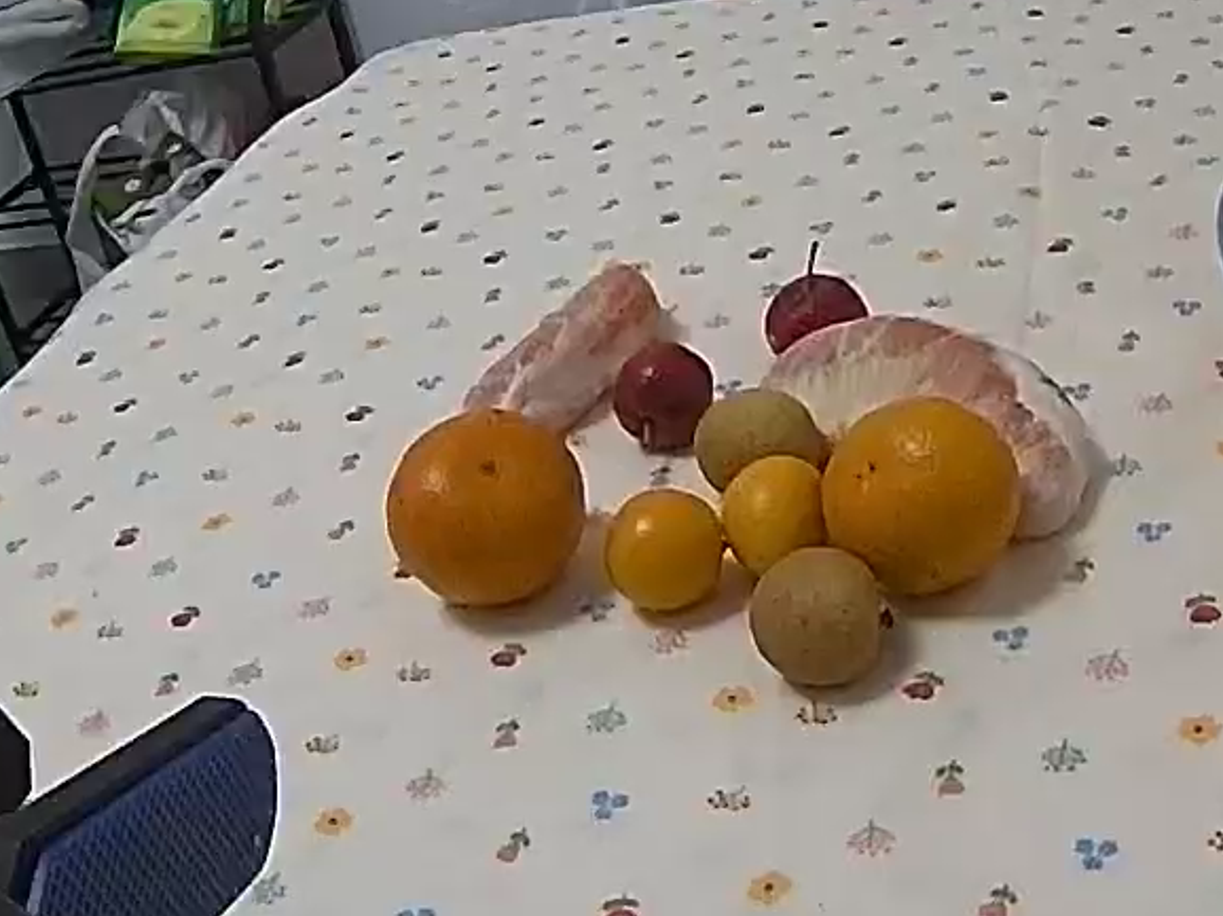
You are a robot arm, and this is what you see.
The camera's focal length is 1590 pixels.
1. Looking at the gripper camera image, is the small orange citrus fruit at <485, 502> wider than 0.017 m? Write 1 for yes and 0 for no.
1
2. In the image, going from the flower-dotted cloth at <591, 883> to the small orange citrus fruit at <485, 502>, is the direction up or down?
Up
